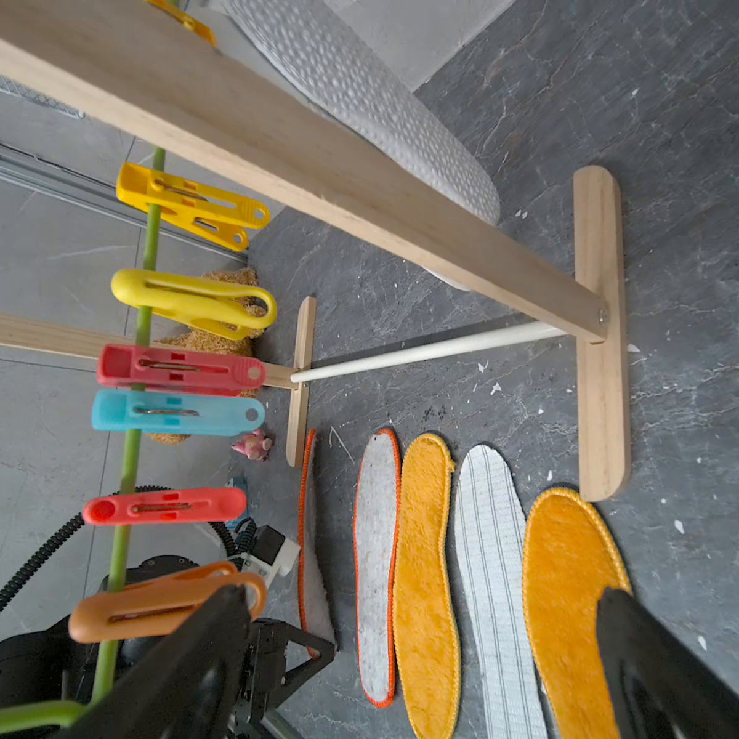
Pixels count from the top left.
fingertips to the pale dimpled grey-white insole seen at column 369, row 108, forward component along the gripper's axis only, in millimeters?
237
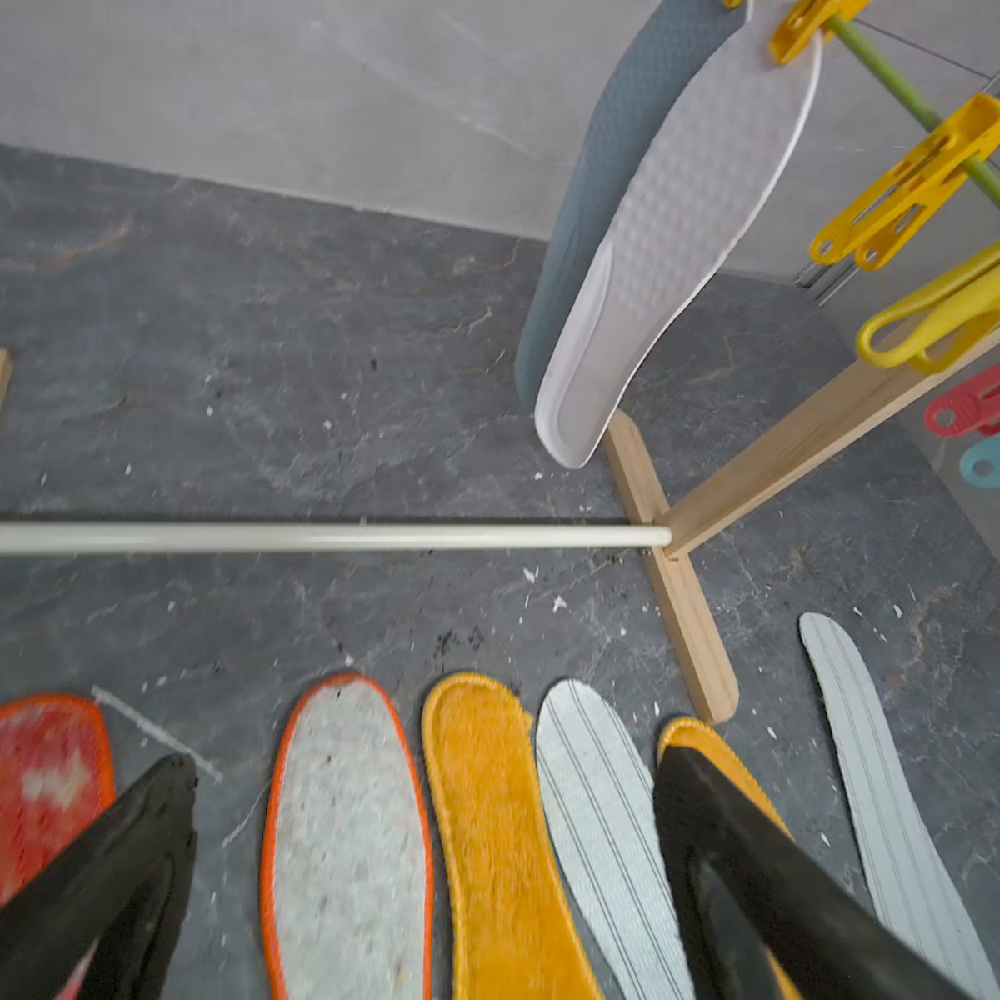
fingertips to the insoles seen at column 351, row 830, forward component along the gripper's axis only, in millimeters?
95
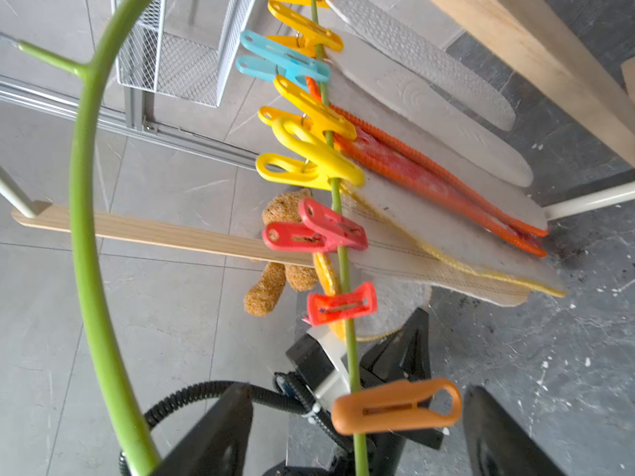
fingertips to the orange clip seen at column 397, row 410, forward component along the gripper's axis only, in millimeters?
26
